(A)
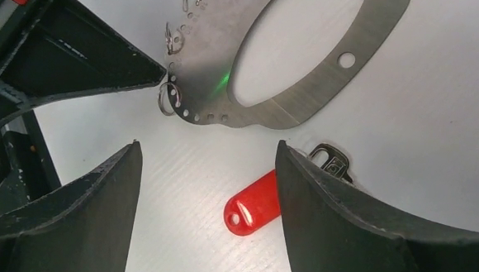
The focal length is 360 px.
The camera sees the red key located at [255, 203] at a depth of 195 millimeters.
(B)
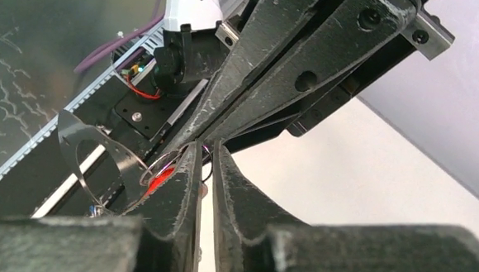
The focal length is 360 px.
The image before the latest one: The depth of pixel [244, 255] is 195 millimeters.
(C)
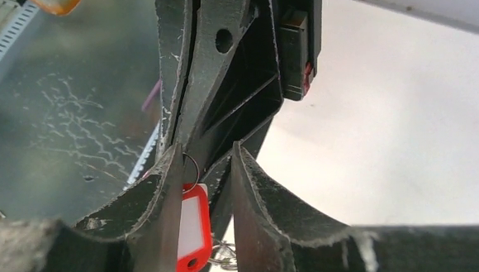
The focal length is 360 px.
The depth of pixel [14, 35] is 627 millimeters.
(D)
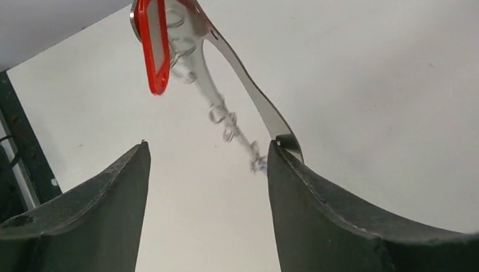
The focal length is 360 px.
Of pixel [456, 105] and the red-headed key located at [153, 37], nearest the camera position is the red-headed key located at [153, 37].
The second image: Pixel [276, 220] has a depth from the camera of 78 millimeters.
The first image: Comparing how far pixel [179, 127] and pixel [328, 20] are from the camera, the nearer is pixel [328, 20].
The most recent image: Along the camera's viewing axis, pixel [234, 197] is 446 millimeters out.
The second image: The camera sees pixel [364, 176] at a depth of 664 millimeters.
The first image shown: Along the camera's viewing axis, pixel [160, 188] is 230 millimeters out.
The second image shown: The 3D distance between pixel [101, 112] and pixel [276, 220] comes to 464 millimeters.
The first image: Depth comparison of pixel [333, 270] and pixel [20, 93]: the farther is pixel [20, 93].
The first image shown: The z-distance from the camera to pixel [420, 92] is 172 millimeters.
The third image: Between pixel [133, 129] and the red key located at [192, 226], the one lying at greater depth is pixel [133, 129].
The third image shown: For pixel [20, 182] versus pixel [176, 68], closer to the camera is pixel [176, 68].
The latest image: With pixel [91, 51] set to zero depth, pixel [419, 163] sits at -136 millimeters.
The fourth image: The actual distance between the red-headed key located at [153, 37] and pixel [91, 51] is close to 526 millimeters.
